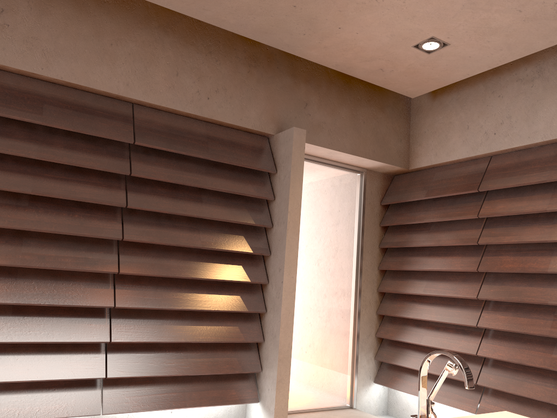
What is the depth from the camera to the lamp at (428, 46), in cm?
303.4
